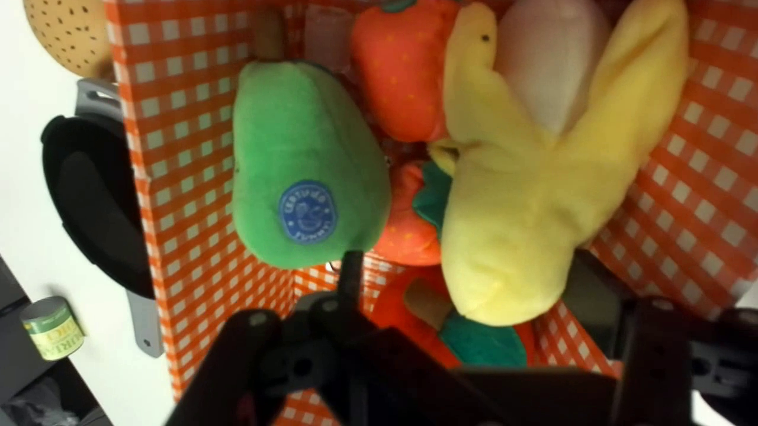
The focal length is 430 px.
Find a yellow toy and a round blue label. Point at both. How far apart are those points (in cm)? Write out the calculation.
Yellow toy: at (540, 181), depth ≈ 14.5 cm
Round blue label: at (306, 202), depth ≈ 15.7 cm
Offset across the image ≈ 8.1 cm
Depth offset = 15.7 − 14.5 = 1.2 cm
Distance = √(offset across the image² + depth offset²) = √(8.1² + 1.2²) = 8.2 cm
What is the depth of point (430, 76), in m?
0.162
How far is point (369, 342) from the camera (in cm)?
9.6
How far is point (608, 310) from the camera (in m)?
0.133
